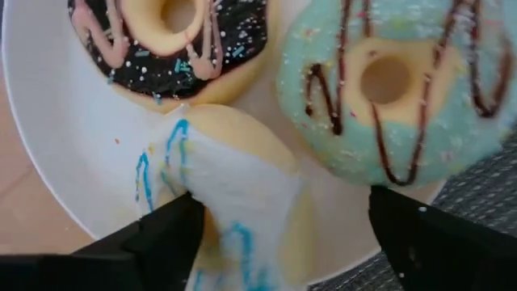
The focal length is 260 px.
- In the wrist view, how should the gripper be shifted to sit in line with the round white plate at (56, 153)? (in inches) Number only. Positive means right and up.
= [-4.1, 0.5]
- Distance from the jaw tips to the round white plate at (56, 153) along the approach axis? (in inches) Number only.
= 0.5
